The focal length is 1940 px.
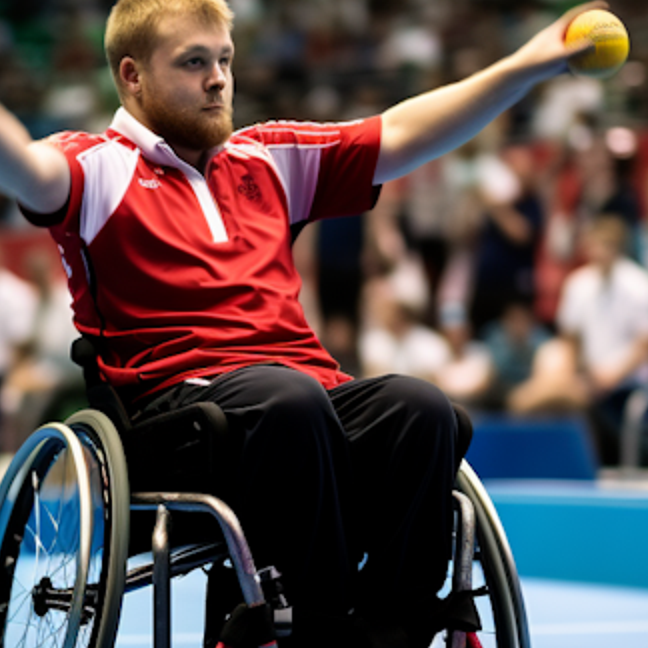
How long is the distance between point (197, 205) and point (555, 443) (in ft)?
16.6

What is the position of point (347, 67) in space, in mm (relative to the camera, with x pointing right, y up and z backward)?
(161, 1803, -13563)

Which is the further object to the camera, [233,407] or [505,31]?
[505,31]

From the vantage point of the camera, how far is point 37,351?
33.3ft

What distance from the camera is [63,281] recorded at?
10.6 meters

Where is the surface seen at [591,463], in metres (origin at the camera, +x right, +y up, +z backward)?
(1.09, -0.57, -7.99)

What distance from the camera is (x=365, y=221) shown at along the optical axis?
30.1 feet

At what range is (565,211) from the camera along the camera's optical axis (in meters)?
9.36

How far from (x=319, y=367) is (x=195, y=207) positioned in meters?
0.34

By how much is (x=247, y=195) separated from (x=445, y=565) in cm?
75

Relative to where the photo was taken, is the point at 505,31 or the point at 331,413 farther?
the point at 505,31

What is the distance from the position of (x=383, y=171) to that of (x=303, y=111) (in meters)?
9.10

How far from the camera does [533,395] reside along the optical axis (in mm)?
8579

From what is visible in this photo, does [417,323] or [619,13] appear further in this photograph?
[619,13]

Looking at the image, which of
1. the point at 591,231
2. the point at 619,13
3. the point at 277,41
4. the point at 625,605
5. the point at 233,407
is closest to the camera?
the point at 233,407

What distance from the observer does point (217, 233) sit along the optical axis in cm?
319

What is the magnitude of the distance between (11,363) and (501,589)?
7523 mm

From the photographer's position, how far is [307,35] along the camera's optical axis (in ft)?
47.4

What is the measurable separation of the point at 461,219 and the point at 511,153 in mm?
452

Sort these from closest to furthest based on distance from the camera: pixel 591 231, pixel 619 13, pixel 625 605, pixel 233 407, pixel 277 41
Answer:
pixel 233 407 < pixel 625 605 < pixel 591 231 < pixel 619 13 < pixel 277 41

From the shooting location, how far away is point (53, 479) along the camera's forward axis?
3565 mm

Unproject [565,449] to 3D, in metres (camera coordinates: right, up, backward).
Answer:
(1.00, -0.52, -8.06)

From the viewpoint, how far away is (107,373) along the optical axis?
10.3 ft
